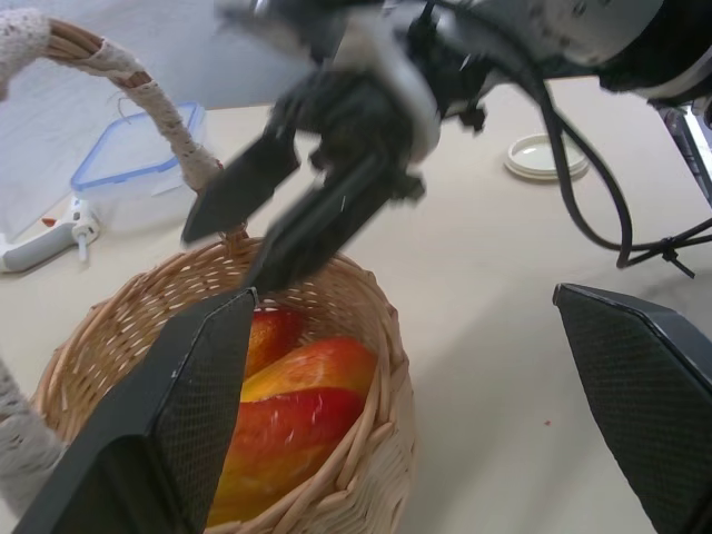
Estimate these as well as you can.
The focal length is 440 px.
(1) Need the closer of the surface at (88, 111) and the surface at (381, 96) to the camera.
Solution: the surface at (381, 96)
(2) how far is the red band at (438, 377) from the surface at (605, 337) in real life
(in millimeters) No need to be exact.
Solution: no red band visible
(3) Please tell me the depth of the surface at (59, 158) as seen from the camera. (in millimeters) No need to be exact.
Solution: 609 millimeters
